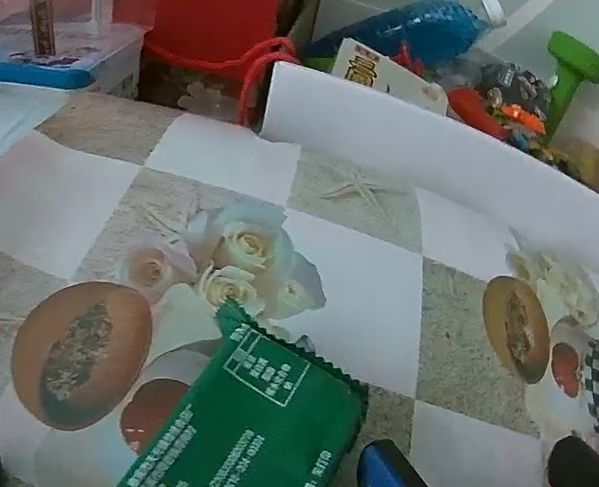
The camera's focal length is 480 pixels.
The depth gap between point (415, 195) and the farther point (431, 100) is 0.14m.
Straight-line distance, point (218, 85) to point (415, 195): 0.22m.
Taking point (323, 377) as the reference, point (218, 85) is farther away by 0.26m.
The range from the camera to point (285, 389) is 0.11m.
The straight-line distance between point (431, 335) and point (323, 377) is 0.07m.
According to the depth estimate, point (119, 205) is 0.18m from the camera.
